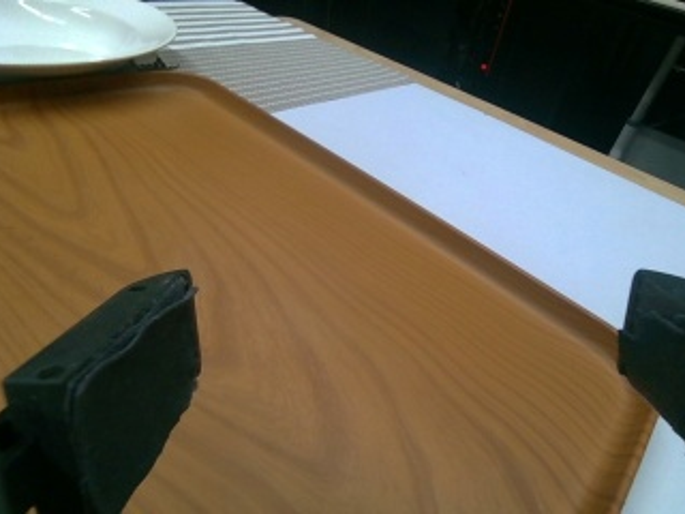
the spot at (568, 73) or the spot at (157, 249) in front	The spot at (157, 249).
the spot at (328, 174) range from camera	29.6cm.
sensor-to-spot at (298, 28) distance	57.7cm.
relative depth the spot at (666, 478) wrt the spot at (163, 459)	2.2cm.
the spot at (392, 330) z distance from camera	20.0cm.
